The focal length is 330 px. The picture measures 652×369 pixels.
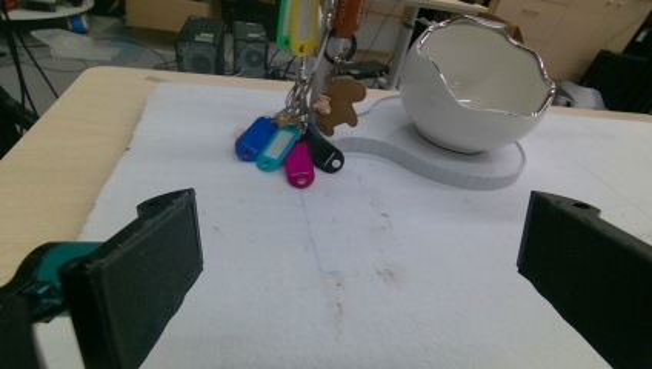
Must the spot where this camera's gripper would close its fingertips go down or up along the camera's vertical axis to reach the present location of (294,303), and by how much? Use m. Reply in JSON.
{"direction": "down", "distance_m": 0.059}

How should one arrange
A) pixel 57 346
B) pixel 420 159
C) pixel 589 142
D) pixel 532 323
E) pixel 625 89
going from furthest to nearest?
pixel 625 89
pixel 589 142
pixel 420 159
pixel 532 323
pixel 57 346

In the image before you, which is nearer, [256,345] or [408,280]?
[256,345]

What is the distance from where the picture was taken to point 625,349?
0.218 ft

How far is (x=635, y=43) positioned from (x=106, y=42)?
159.29 inches

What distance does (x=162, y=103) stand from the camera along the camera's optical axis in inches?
12.98

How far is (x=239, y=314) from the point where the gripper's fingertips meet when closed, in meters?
0.103

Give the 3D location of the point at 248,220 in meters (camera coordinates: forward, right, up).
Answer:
(0.228, -0.053, -0.025)

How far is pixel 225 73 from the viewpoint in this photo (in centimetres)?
162.0

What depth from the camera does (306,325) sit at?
176 millimetres

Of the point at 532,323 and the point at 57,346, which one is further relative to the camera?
the point at 532,323

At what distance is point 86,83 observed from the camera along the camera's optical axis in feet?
1.228

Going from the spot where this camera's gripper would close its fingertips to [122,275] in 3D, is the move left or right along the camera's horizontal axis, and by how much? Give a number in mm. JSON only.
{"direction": "left", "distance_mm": 46}

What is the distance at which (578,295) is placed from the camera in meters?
0.076

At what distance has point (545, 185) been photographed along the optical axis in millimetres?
334

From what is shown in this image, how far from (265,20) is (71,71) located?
54.36 inches

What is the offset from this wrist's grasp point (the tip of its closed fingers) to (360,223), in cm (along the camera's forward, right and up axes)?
(13.1, 1.5, -2.1)

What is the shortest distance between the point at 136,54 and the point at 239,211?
7.356 feet

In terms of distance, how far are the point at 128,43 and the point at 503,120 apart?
2.490 m

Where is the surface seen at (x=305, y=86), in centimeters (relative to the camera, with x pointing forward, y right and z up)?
(27.3, -1.7, 8.0)

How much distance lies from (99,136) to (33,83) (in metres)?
1.799

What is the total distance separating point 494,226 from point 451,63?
18.1cm

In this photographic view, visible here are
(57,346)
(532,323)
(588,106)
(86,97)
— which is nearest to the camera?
(57,346)

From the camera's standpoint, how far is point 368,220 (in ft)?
0.816

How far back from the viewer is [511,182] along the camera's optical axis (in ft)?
1.047

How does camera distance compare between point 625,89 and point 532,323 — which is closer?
point 532,323

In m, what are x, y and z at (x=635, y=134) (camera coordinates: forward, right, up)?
(0.499, 0.466, 0.075)
